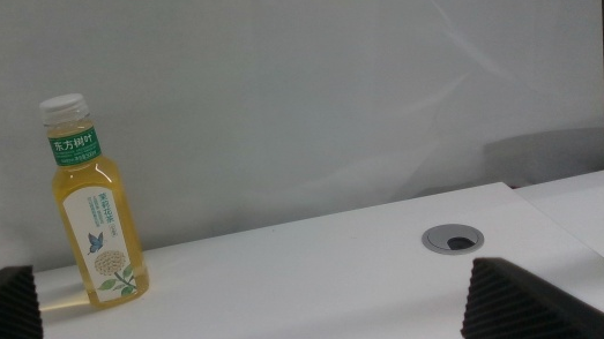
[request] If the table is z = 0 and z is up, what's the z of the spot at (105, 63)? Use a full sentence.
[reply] The spot at (105, 63) is 8.9 inches above the table.
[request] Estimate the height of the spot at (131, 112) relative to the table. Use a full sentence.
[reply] Relative to the table, the height of the spot at (131, 112) is 6.6 inches.
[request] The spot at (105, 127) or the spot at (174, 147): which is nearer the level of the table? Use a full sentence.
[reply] The one that's lower is the spot at (174, 147).
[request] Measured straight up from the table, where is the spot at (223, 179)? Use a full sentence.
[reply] Measured up from the table, the spot at (223, 179) is at 2.6 inches.
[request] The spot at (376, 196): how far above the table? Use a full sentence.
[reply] Relative to the table, the height of the spot at (376, 196) is 0.0 inches.
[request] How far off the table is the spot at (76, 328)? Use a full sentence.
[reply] Relative to the table, the height of the spot at (76, 328) is 0.0 inches.
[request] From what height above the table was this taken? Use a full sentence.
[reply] The lens's height over the table is 11.4 inches.
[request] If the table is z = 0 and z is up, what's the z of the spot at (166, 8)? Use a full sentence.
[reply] Relative to the table, the height of the spot at (166, 8) is 10.6 inches.
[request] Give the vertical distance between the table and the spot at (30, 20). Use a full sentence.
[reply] The spot at (30, 20) is 11.1 inches above the table.
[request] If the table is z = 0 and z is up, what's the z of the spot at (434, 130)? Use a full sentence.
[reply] The spot at (434, 130) is 2.9 inches above the table.
